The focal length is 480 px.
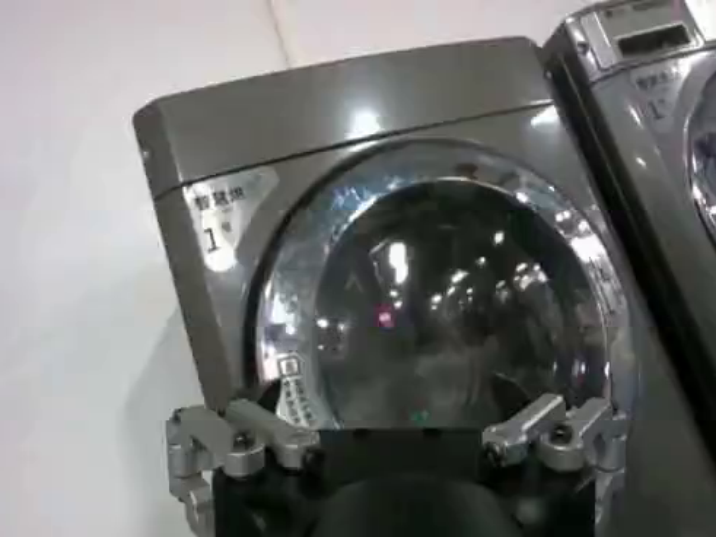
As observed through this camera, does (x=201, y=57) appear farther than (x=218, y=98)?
Yes

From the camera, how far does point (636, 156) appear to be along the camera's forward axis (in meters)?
0.793

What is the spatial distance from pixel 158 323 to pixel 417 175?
0.911 metres

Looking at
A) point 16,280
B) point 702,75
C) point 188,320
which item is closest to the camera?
point 188,320

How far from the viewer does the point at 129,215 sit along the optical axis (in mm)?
1334

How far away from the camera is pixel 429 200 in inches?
26.34

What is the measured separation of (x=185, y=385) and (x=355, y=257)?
801 millimetres

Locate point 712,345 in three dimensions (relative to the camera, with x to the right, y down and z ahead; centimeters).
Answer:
(55.8, 12.0, 74.3)

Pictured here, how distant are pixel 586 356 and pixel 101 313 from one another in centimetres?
114.5

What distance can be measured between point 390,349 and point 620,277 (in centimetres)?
36.5

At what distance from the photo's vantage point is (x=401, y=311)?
67.2cm

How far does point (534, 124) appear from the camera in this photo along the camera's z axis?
75.9 centimetres

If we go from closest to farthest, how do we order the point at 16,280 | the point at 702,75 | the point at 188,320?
1. the point at 188,320
2. the point at 702,75
3. the point at 16,280

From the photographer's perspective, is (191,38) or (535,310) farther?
(191,38)

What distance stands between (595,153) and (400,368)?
1.717 feet

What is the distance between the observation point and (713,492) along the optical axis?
0.726 metres

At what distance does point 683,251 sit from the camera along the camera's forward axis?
76.8 cm

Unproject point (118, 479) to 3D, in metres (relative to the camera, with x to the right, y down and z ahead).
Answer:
(-0.570, 0.503, 1.146)

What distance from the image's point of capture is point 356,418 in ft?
2.036

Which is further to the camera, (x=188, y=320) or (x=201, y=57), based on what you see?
(x=201, y=57)

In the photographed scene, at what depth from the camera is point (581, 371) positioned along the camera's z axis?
0.677 meters

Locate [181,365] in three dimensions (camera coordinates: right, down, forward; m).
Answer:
(-0.459, 0.253, 1.256)

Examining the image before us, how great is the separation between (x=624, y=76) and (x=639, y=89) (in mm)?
34
